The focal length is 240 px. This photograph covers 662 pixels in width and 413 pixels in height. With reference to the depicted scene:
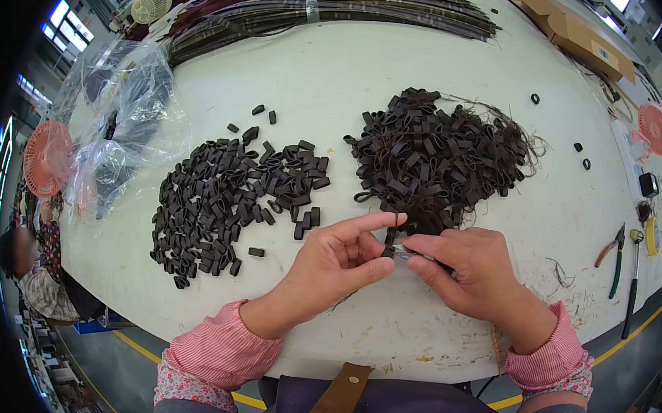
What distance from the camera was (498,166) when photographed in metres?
0.251

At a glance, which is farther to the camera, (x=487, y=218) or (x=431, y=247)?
(x=487, y=218)

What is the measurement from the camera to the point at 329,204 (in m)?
0.295

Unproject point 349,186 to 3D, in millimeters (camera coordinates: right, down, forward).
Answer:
(23, -25, 295)

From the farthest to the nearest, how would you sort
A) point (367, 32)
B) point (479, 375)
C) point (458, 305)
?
point (367, 32) > point (479, 375) > point (458, 305)

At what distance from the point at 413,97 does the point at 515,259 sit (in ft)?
0.879

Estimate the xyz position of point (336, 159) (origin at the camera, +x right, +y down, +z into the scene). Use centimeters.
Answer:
(0.6, -6.2, 31.1)

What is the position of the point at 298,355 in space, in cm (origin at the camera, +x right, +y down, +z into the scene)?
(-4.5, 18.2, 25.0)

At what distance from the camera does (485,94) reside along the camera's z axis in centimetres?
30.4

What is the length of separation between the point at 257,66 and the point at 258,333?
0.460m

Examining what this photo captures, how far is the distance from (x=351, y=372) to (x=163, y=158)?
0.424m

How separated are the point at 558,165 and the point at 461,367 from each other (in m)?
0.357

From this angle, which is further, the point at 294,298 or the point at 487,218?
the point at 487,218

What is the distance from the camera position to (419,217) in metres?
0.245

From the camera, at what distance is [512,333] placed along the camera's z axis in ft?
0.538

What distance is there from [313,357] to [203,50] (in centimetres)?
69.6

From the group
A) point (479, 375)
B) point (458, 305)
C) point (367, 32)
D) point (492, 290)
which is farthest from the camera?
point (367, 32)

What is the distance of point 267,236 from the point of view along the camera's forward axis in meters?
0.297

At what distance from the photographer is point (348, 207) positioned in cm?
28.9

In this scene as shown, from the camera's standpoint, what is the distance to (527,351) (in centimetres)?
15.2

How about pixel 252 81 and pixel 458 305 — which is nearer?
pixel 458 305

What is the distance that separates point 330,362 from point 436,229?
0.202 metres

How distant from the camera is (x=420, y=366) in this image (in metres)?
0.223
